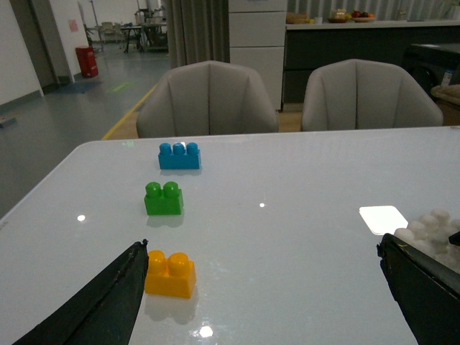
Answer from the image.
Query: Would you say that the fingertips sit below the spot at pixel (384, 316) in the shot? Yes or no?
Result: No
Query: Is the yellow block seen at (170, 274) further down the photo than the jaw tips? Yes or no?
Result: Yes
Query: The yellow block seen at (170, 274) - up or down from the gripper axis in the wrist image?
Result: Down
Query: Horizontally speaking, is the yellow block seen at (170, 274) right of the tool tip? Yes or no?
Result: No
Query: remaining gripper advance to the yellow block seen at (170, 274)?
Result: 17.6 cm
